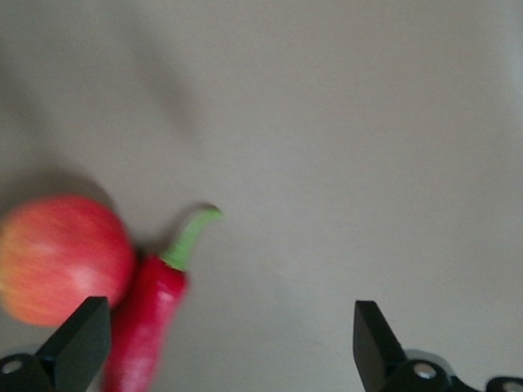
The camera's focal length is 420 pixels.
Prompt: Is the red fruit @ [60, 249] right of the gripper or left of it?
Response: Left

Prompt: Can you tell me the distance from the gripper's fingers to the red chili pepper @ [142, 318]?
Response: Approximately 0.132 m

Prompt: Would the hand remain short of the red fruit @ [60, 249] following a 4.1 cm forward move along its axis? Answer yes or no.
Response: Yes

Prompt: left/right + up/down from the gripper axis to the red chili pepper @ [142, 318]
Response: Left 0.066 m; down 0.046 m

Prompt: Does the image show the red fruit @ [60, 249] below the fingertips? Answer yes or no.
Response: No

